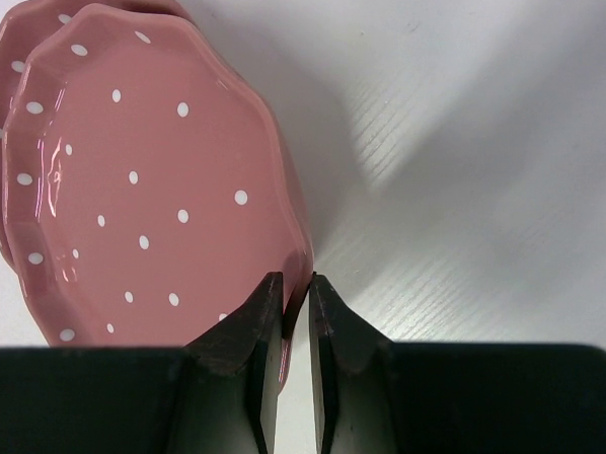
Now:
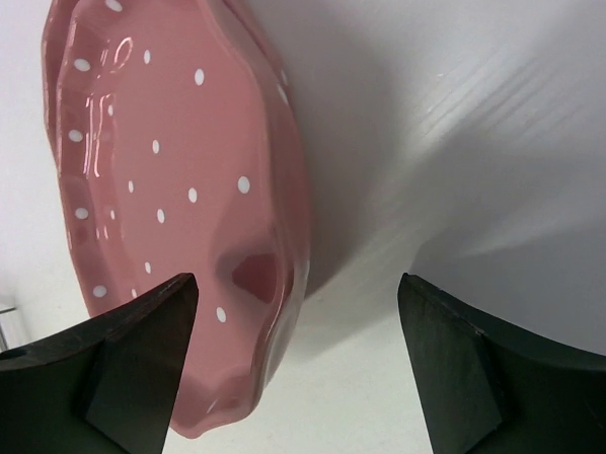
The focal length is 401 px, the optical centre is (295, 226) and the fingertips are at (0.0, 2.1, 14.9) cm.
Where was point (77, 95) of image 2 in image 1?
[27, 138]
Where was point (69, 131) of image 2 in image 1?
[17, 175]
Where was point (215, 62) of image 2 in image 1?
[202, 95]
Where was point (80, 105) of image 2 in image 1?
[30, 148]
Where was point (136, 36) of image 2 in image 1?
[103, 78]
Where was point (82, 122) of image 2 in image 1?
[32, 164]
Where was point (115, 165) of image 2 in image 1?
[78, 203]
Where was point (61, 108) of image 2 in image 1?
[7, 153]
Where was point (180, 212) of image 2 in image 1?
[169, 234]
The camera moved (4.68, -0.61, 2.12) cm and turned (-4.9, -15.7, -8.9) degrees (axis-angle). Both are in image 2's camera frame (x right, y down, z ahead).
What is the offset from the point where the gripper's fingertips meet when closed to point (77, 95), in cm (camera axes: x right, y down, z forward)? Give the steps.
Same point in image 1: (27, 138)
Lens distortion: small
Corrected for the turn = (27, 138) rotated by (4.9, 15.7, 8.9) degrees = (176, 86)
Shift in x = 176 − 77 = 99 px
Pixels from centre = 176 − 295 = -119 px
Depth = (focal length × move right − pixels from centre × move ahead) / shift = (401 × 4.68 − (-119) × 2.12) / 99 = (1876.68 − (-252.28)) / 99 = 2128.96 / 99 = 21.5 cm
Right of the camera = (x − centre x) × depth / focal length = (77 − 295) × 21.5 / 401 = -11.7 cm
Down from the camera = (y − centre y) × depth / focal length = (95 − 226) × 21.5 / 401 = -7.0 cm
Offset = (right, down, depth) − fingertips = (-11.7, -7.0, 21.5) − (0.0, 2.1, 14.9) = (-11.7, -9.1, 6.6) cm
Between the fingers? no
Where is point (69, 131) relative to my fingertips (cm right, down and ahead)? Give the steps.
Same point in image 1: (17, 175)
Lens distortion: small
Corrected for the turn = (17, 175) rotated by (4.9, 15.7, 8.9) degrees = (165, 119)
Shift in x = 165 − 69 = 96 px
Pixels from centre = 165 − 295 = -130 px
Depth = (focal length × move right − pixels from centre × move ahead) / shift = (401 × 4.68 − (-130) × 2.12) / 96 = (1876.68 − (-275.6)) / 96 = 2152.28 / 96 = 22.4 cm
Right of the camera = (x − centre x) × depth / focal length = (69 − 295) × 22.4 / 401 = -12.6 cm
Down from the camera = (y − centre y) × depth / focal length = (131 − 226) × 22.4 / 401 = -5.3 cm
Offset = (right, down, depth) − fingertips = (-12.6, -5.3, 22.4) − (0.0, 2.1, 14.9) = (-12.6, -7.4, 7.5) cm
Between the fingers? no
